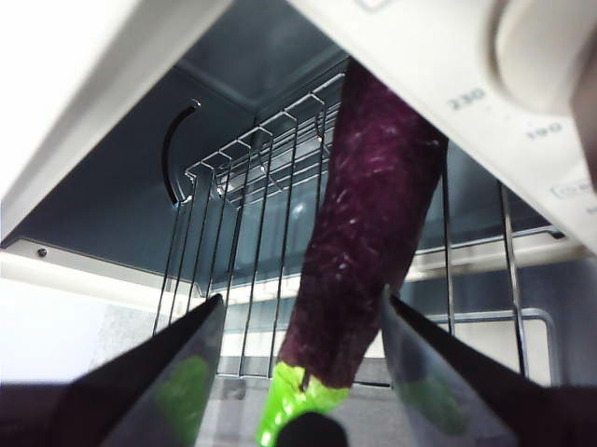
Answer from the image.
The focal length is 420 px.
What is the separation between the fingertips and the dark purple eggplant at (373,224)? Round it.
Around 3 cm, I'd say.
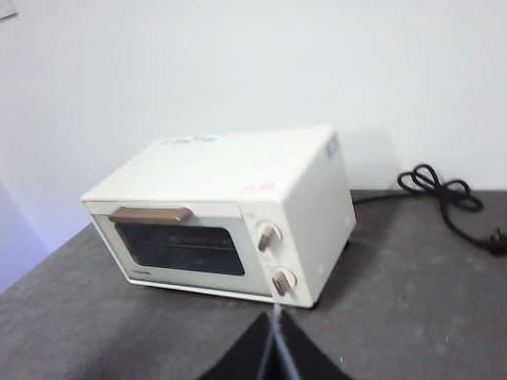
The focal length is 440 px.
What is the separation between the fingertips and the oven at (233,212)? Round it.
Around 44 cm, I'd say.
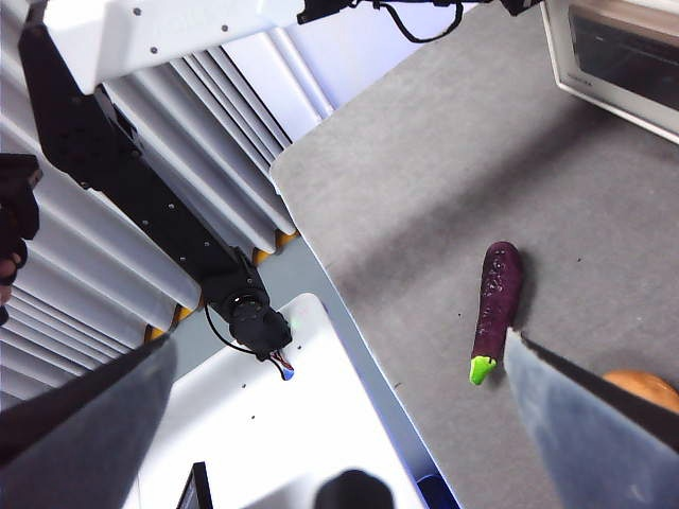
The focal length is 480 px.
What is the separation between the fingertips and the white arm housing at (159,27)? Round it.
Around 33 cm, I'd say.
